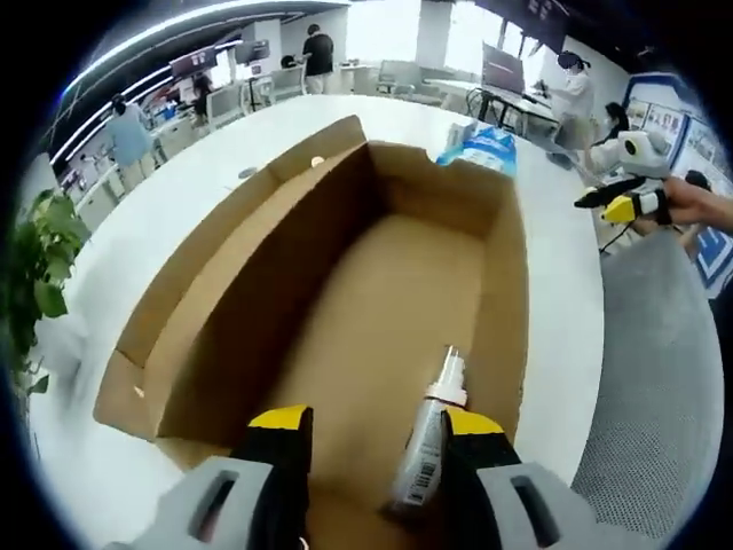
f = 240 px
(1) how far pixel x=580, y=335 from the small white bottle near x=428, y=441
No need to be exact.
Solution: 8 in
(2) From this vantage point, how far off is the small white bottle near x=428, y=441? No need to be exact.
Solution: 5 in
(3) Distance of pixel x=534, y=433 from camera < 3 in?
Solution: no
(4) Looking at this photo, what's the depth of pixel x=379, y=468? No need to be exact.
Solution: 5 in
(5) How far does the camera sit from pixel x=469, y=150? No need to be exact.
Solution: 13 in
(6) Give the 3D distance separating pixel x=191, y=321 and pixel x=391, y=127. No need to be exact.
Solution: 22 in
